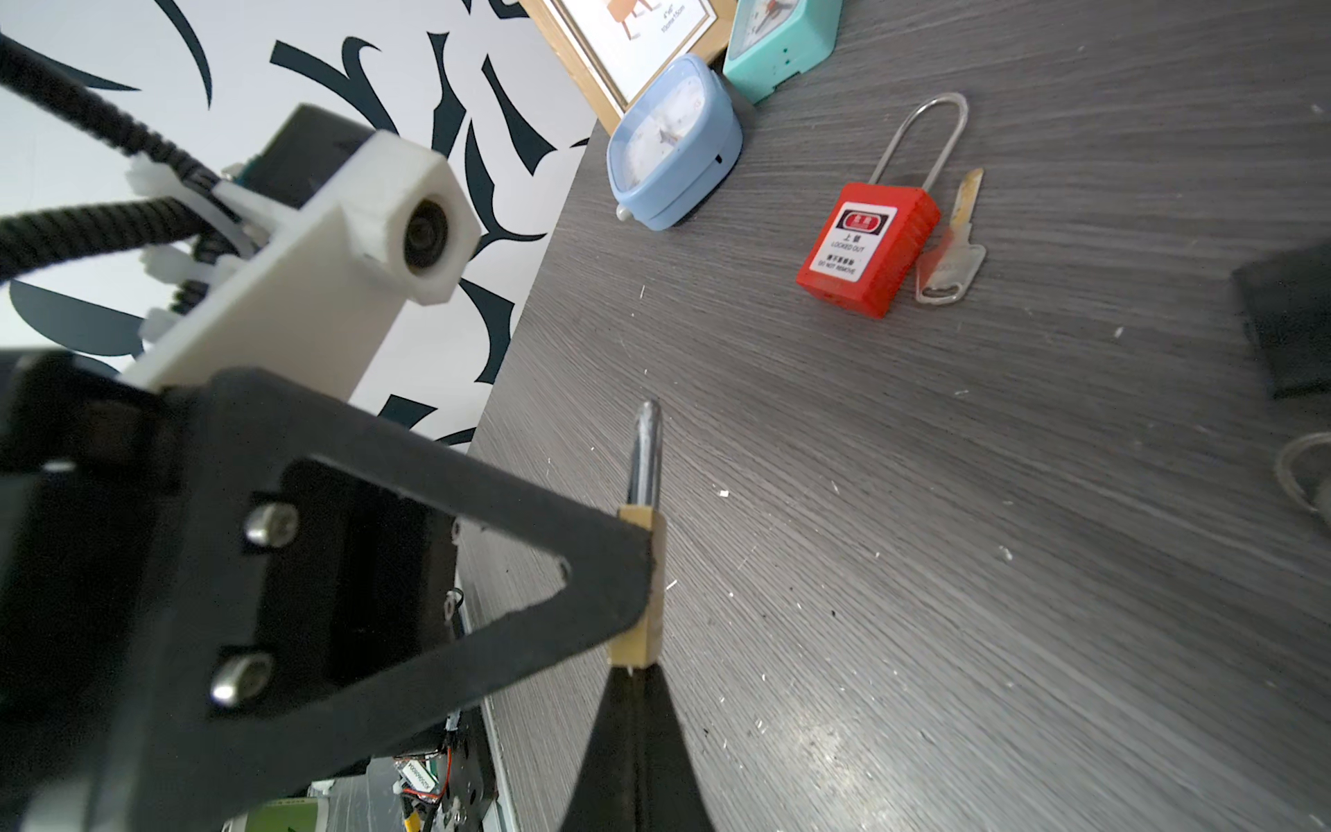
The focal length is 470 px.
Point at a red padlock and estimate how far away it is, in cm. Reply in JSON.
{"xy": [884, 218], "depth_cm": 18.9}
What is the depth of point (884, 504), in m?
0.181
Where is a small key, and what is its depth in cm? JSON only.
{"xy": [950, 264], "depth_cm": 18.2}
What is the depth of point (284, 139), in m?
0.120
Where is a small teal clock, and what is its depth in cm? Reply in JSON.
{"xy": [783, 36], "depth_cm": 26.1}
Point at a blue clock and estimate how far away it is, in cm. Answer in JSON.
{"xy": [676, 140], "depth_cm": 30.7}
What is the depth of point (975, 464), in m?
0.161
